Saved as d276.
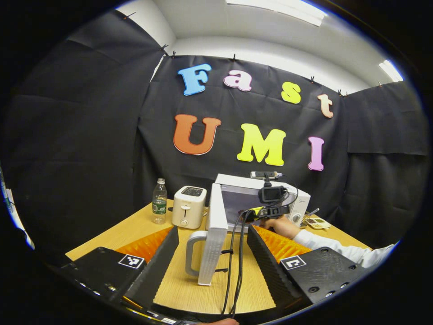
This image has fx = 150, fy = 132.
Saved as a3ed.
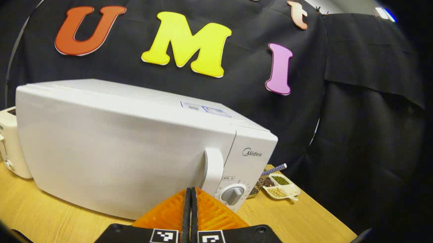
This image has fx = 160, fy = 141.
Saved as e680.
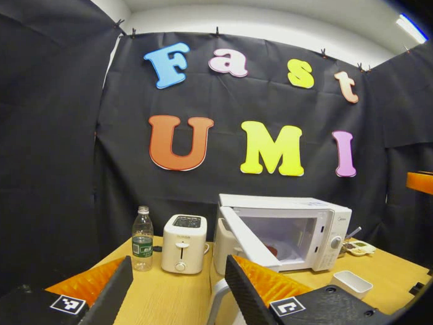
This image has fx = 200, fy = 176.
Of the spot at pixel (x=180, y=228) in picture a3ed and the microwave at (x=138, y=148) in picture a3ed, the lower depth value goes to the spot at pixel (x=180, y=228) in picture a3ed.
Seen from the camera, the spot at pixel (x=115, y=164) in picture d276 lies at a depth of 0.75 m.
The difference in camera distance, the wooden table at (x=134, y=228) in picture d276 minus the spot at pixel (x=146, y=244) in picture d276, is 0.33 m.
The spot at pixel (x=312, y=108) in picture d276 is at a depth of 0.91 m.
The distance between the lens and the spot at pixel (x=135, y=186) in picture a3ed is 0.16 m.
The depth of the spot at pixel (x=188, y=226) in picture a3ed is 0.07 m.
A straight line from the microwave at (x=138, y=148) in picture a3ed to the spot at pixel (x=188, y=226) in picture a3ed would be 0.10 m long.
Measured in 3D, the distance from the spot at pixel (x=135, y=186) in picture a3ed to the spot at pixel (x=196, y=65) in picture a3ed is 0.54 m.
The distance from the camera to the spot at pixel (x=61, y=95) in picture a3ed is 0.10 m.
